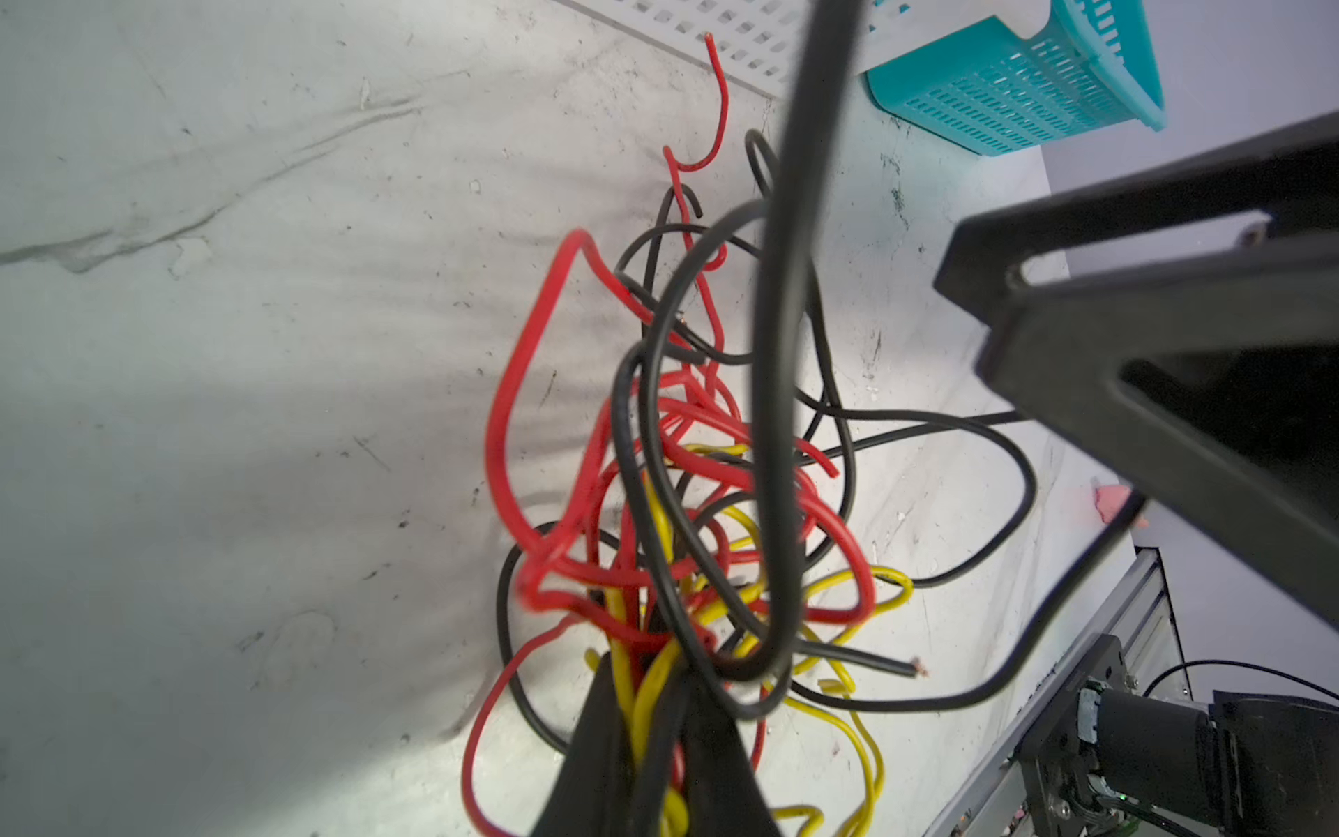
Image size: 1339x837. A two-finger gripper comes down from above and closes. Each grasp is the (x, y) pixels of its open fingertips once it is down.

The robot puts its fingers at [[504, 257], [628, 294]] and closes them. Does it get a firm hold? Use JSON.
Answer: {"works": true}

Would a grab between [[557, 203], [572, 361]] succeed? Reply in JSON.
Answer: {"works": false, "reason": "slips"}

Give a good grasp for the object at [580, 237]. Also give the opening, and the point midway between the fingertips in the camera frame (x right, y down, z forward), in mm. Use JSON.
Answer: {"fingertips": [[458, 373], [616, 264]], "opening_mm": 71, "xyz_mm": [-37, -31, 159]}

